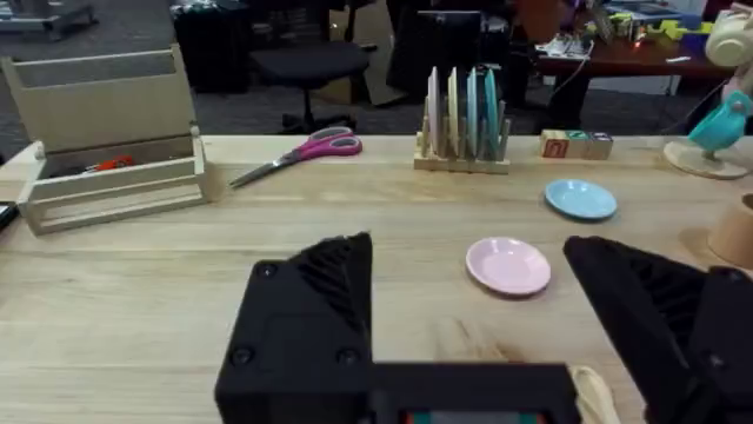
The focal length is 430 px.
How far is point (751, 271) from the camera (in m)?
0.42
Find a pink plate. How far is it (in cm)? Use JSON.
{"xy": [508, 265], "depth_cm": 42.1}
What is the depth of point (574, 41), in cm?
136.0
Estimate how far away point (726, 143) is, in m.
0.53
